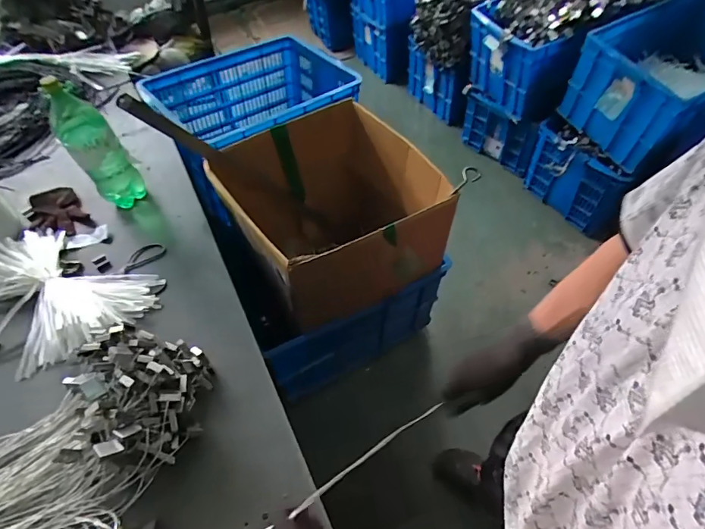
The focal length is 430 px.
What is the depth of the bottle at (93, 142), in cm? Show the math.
Edges: (42, 78), (136, 201)
Actual size ≈ 35.4 cm
Size in pixels = sqrt((136 - 42)^2 + (201 - 78)^2) = 155 px
Distance = focal length * actual size / size in pixels = 430 * 35.4 / 155 = 98.2 cm
